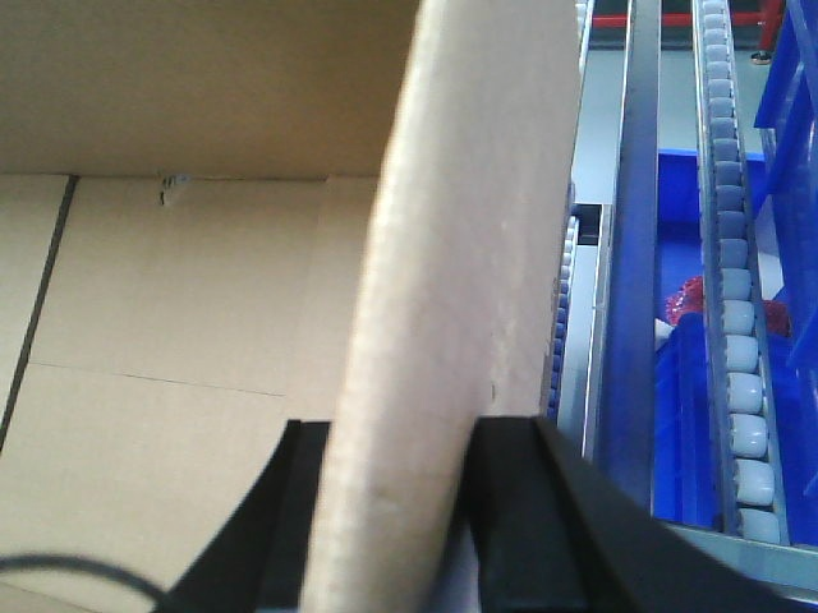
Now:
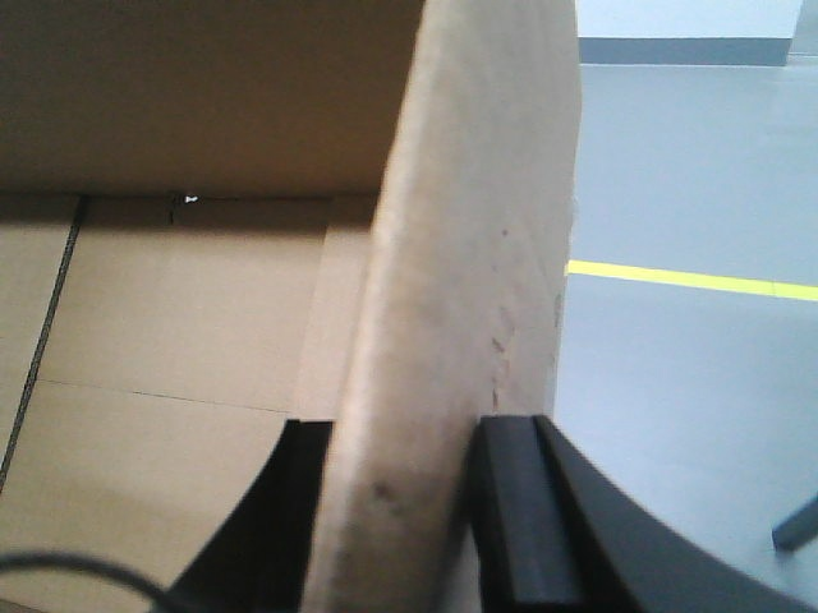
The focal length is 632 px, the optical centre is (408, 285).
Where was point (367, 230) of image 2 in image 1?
[363, 217]
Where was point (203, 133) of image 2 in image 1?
[201, 120]
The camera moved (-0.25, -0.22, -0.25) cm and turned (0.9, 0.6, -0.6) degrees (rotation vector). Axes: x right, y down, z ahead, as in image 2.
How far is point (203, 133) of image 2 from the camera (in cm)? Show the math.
Same point in image 1: (201, 120)
Lens distortion: small
Without the rotation = (201, 120) rotated by (-0.9, -0.6, 0.6) degrees = (196, 128)
Disparity in x = 196 - 203 = -7 px, too small to triangulate
Depth: about 31.8 cm
